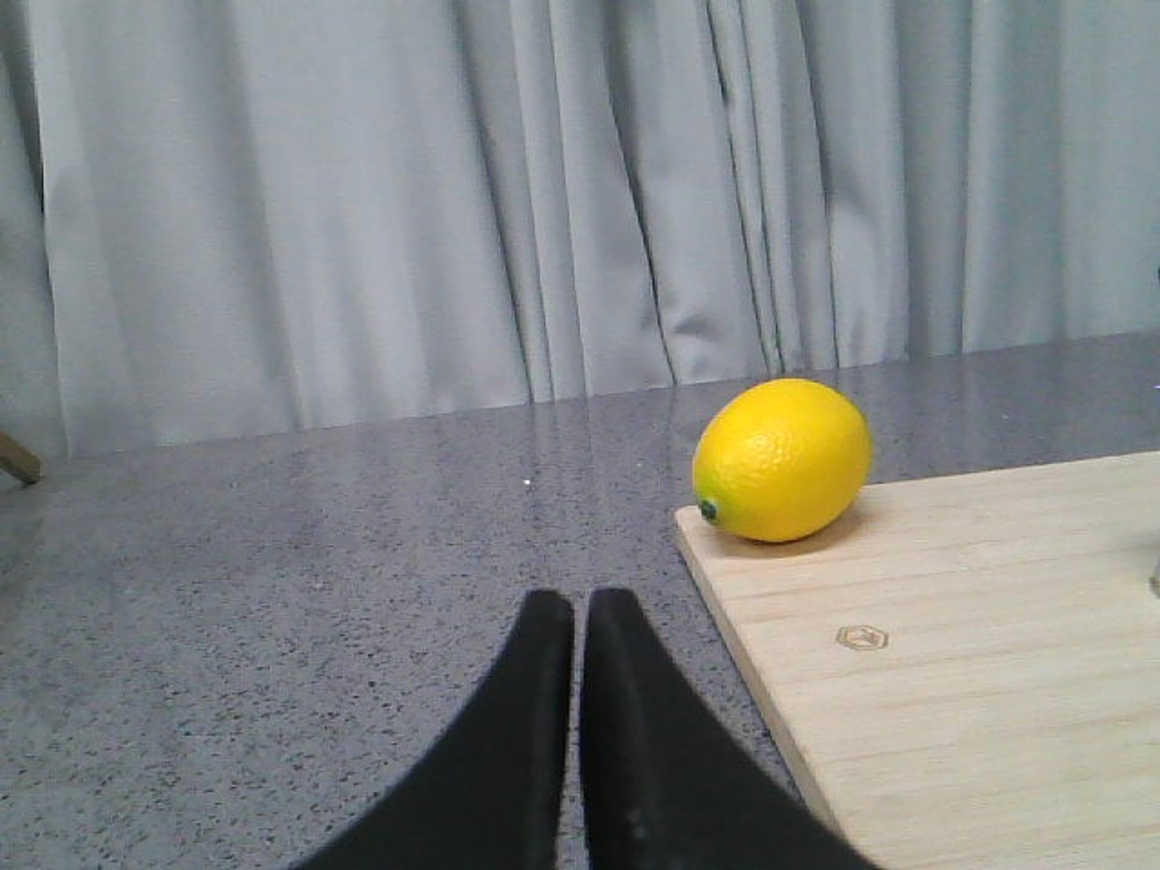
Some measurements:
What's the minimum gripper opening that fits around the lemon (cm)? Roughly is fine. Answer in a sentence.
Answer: I'd put it at 7 cm.
